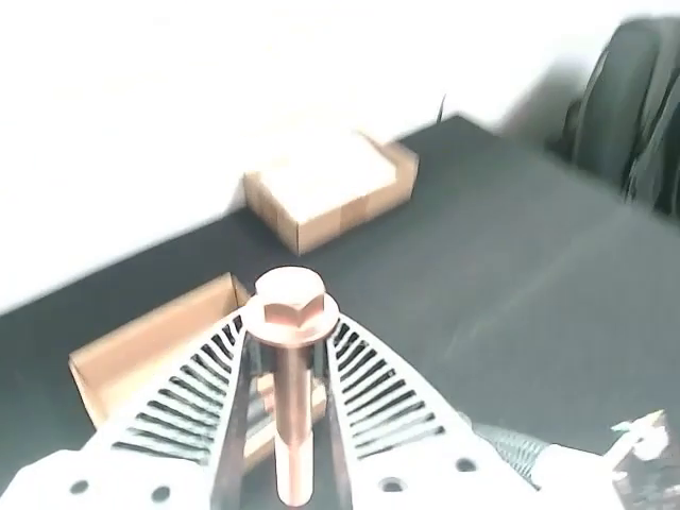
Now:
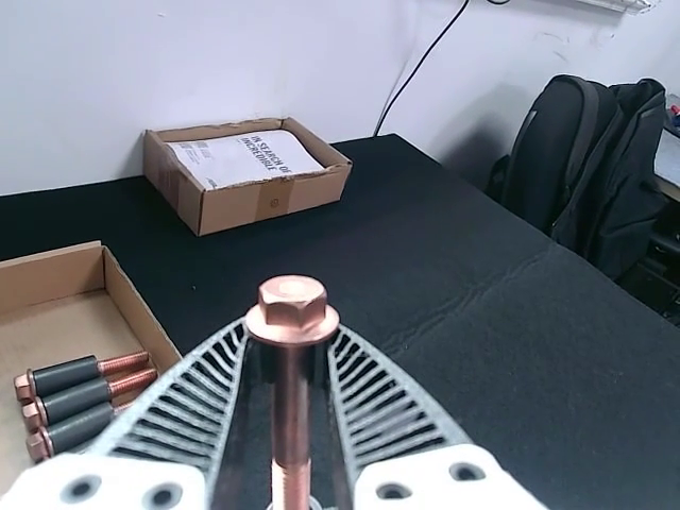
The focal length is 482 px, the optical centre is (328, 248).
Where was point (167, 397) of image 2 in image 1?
on the gripper
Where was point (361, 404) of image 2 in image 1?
on the gripper
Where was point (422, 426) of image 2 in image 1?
on the gripper
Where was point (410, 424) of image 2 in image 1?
on the gripper
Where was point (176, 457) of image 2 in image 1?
on the gripper
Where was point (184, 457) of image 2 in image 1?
on the gripper
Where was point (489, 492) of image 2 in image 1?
on the gripper
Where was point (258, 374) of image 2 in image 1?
on the gripper
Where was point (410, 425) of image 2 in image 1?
on the gripper
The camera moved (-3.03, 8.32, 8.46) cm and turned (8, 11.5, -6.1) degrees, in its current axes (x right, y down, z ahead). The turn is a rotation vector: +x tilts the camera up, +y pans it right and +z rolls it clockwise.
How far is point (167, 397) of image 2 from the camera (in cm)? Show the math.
Match in image 1: it moves with the camera, so can't triangulate
Depth ≈ 9.2 cm
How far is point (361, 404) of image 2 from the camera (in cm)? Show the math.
Match in image 1: it moves with the camera, so can't triangulate
Depth ≈ 9.1 cm
